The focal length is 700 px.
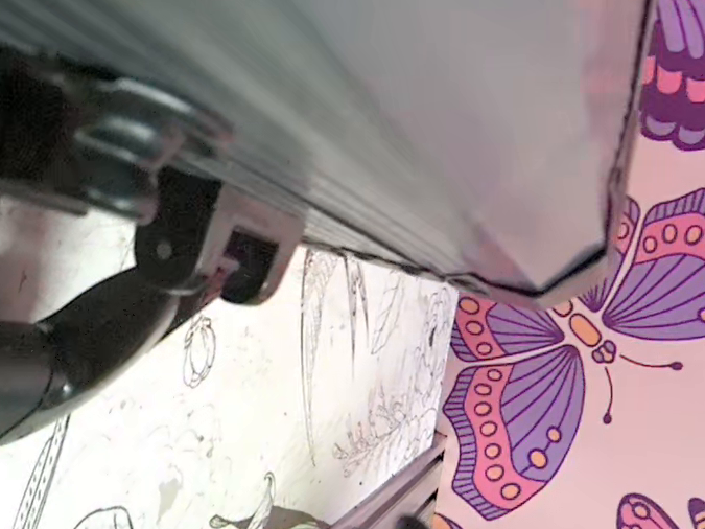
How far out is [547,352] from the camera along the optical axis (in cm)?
61.8

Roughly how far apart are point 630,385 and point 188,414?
0.448m

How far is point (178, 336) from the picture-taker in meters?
0.208

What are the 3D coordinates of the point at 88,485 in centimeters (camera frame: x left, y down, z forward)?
(6.9, 5.4, 17.9)

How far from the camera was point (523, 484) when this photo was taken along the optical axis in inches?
24.67

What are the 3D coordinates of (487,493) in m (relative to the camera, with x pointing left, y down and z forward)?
(-0.092, 0.163, 0.634)

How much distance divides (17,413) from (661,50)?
1.894 ft

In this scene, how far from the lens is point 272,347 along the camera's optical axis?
0.277 metres

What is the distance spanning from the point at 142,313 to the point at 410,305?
339 mm

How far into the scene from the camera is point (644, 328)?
23.56 inches

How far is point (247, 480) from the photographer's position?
0.910 feet

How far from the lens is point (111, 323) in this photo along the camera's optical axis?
0.128 m

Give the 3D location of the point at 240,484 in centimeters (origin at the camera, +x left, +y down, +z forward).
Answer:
(4.4, 7.5, 27.3)

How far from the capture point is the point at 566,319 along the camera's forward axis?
0.614m

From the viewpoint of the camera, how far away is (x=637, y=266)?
0.599 m

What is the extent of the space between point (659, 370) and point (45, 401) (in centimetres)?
54.1
